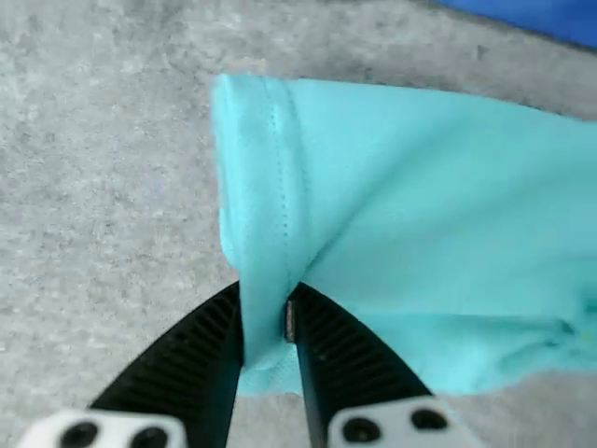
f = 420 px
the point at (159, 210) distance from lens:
19.9 cm
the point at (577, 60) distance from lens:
16.9 cm
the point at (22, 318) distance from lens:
22.4 cm
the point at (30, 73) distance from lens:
17.8 cm
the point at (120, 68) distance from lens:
17.6 cm
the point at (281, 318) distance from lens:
13.2 cm
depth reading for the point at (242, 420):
24.4 cm
